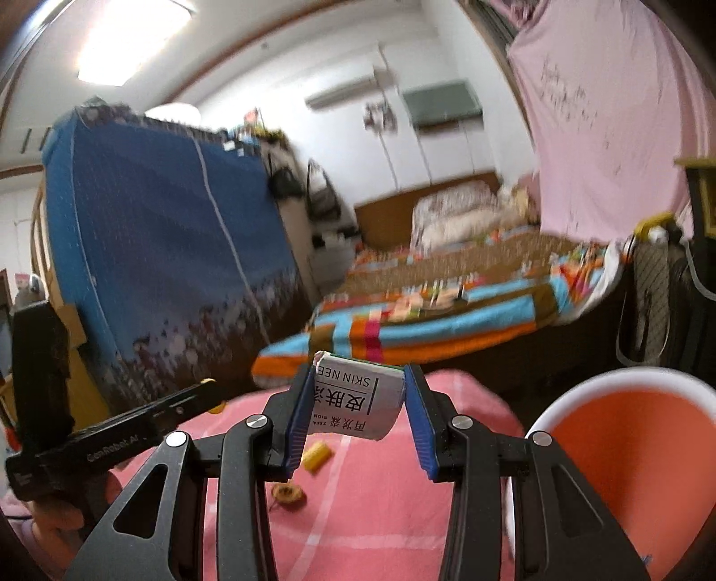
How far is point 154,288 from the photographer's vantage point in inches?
33.02

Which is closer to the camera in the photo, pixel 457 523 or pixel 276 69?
pixel 457 523

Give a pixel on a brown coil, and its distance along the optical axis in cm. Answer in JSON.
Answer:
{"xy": [288, 493], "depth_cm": 17.7}

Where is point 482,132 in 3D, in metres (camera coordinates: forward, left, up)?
(2.115, -1.236, 1.618)

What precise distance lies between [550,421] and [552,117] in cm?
162.9

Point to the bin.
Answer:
(626,469)

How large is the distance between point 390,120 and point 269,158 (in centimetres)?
124.7

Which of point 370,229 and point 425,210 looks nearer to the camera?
point 425,210

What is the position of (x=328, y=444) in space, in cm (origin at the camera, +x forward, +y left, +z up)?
(23.1, 2.5, -13.6)

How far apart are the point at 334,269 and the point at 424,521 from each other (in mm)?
2248

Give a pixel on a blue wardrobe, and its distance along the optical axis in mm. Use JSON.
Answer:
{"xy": [156, 246], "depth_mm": 874}

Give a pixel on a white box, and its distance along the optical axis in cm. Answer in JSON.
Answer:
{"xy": [358, 402], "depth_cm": 11.0}

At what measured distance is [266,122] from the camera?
2.507 meters

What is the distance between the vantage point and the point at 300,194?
2.156 metres

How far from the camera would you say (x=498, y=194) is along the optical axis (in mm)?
1991

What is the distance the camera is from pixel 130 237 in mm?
756

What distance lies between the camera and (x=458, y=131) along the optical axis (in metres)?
2.174

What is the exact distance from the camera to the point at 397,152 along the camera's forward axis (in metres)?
2.371

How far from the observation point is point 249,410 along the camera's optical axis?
1.156 feet

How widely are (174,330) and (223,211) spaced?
731 mm

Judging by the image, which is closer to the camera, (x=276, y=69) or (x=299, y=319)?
(x=299, y=319)
